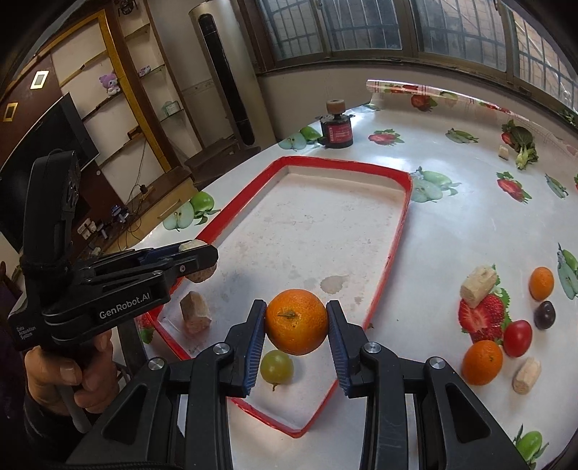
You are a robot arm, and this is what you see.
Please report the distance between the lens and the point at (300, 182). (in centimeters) The point at (300, 182) is at a depth of 32.4 cm.
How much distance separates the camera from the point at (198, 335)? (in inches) The estimated depth of the point at (198, 335) from the camera is 7.7 in.
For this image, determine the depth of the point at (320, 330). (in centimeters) The point at (320, 330) lies at roughly 10.3 cm from the camera.
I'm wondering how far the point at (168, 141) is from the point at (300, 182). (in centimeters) The point at (300, 182) and the point at (168, 141) sit about 185.2 cm from each other.
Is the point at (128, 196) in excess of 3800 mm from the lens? no
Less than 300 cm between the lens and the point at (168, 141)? yes
